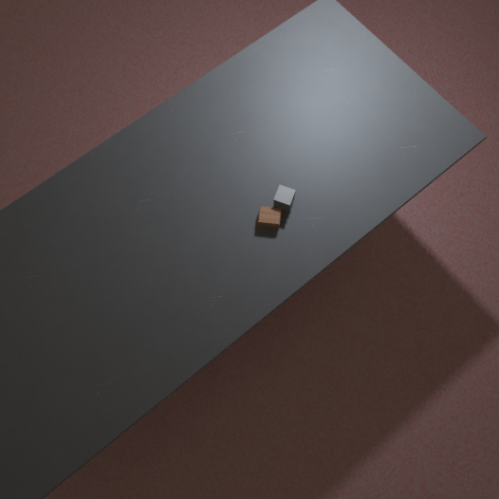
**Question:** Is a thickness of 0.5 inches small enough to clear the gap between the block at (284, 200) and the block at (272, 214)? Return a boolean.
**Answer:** False

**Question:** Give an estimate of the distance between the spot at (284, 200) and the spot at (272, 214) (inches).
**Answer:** 1.6

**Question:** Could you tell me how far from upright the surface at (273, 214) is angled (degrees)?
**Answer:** 90

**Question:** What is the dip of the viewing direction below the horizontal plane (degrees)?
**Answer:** 75

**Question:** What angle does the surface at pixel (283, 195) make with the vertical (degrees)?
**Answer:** 90

